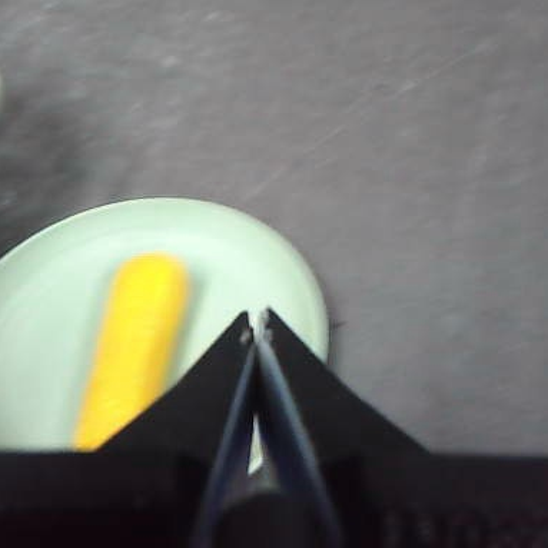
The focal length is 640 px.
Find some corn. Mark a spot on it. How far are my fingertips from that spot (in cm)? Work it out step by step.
Where the fingertips would meet: at (257, 327), depth ≈ 13.4 cm
Corn: at (135, 341), depth ≈ 32.2 cm
Ahead = object depth - fingertip depth = 32.2 - 13.4 = 18.8 cm
Right of the fingertips ≈ -6.1 cm
Down from the fingertips ≈ 4.3 cm
Total distance = √(ahead² + right² + down²) = √(18.8² + (-6.1)² + 4.3²) = 20.2 cm
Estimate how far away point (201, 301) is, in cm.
38.4
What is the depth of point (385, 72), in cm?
56.2
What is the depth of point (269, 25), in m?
0.62
